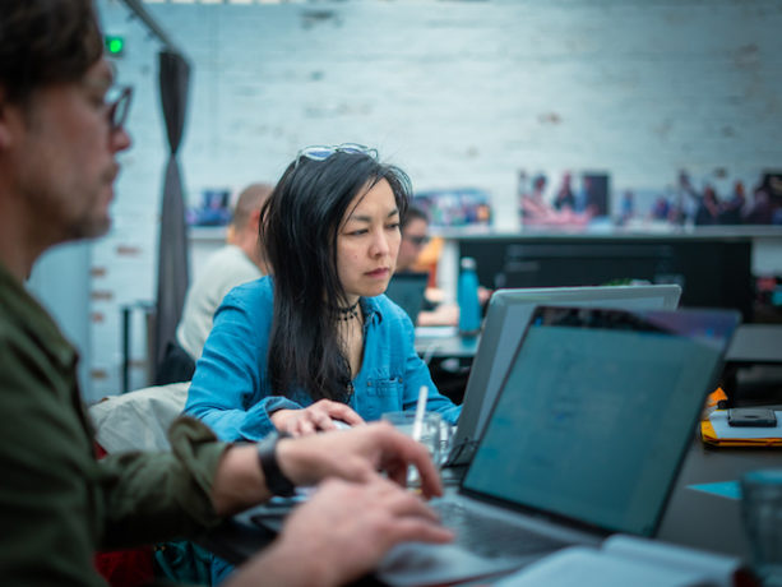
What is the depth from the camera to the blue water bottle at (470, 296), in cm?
350.4
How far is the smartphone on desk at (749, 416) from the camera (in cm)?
141.9
